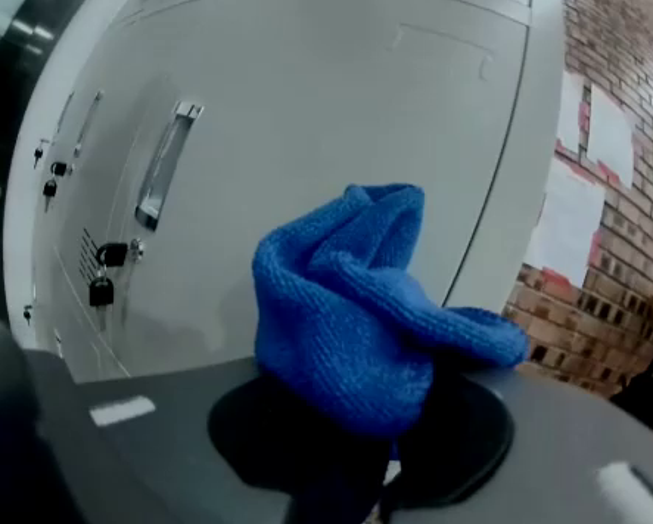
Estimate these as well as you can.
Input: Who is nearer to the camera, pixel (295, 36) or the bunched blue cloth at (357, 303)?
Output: the bunched blue cloth at (357, 303)
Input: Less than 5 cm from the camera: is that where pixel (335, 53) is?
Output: no
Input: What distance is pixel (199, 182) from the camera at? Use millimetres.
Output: 142 mm
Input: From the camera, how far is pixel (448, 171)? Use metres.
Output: 0.094 m
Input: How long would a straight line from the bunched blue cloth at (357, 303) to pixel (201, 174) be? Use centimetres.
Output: 14.1 cm
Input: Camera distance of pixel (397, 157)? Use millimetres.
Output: 102 mm
